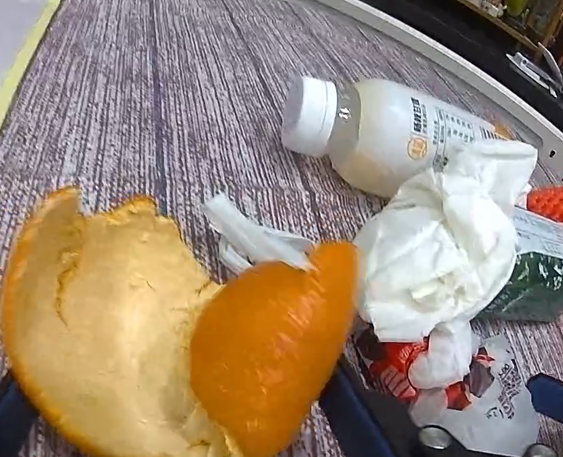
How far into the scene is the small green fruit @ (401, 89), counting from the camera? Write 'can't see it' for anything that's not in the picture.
can't see it
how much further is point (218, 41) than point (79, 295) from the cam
The gap is 9.1 in.
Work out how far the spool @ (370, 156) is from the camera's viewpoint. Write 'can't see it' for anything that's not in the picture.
can't see it
